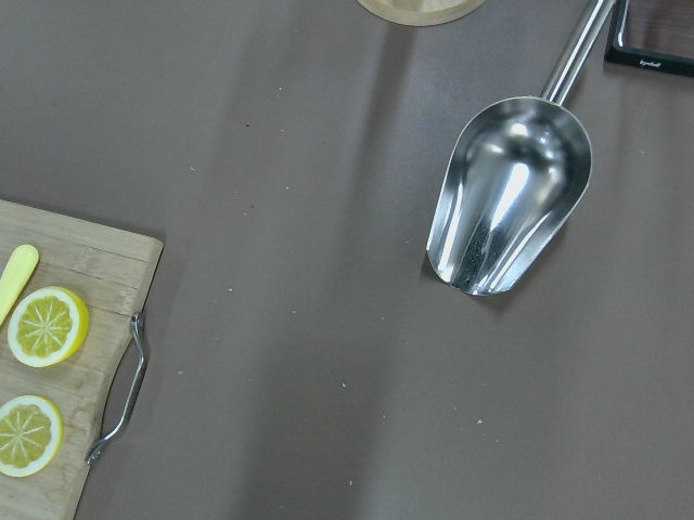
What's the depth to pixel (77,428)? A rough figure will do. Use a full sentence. Along the camera's viewing axis, pixel (77,428) is 38 centimeters out.
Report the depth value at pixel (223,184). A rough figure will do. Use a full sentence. The range from the camera to pixel (223,184) is 43 centimeters.
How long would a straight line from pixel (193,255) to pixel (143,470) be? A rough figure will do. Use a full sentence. distance from pixel (193,255) to pixel (143,470) is roughly 17 centimeters
